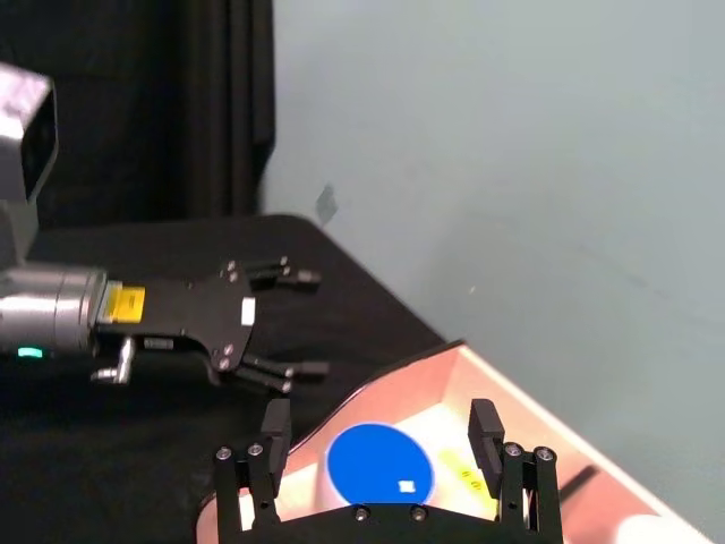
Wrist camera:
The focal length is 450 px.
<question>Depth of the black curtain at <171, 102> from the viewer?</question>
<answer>82.6 centimeters</answer>
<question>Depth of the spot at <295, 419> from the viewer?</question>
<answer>41.2 centimeters</answer>
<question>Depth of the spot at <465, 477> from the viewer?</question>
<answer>28.1 centimeters</answer>
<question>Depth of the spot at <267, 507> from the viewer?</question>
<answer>12.1 centimeters</answer>
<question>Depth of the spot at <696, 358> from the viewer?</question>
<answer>33.1 centimeters</answer>
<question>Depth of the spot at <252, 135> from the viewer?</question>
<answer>88.2 centimeters</answer>
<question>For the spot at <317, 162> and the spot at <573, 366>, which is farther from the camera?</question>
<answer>the spot at <317, 162></answer>
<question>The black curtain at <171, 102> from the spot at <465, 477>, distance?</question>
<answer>81.9 centimeters</answer>
